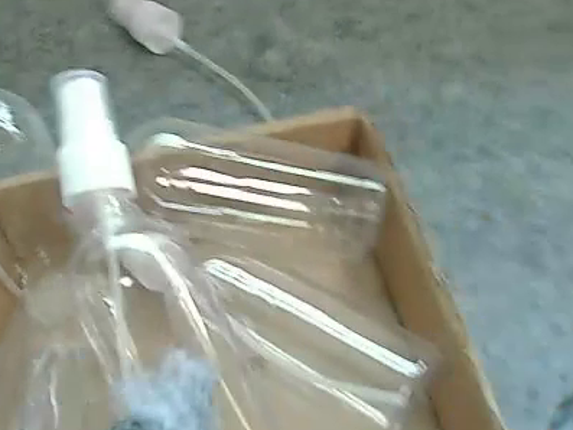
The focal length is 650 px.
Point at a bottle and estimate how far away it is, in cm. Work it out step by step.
Location: (254, 192)
Edge pixels: (242, 249), (266, 137)
Size in pixels = sqrt((266 - 242)^2 + (249 - 137)^2) = 115 px
Real size: about 4.5 cm
Depth = focal length * real size / size in pixels = 650 * 4.5 / 115 = 25.4 cm
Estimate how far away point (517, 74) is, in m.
0.301
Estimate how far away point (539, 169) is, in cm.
27.2
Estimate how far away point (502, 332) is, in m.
0.237
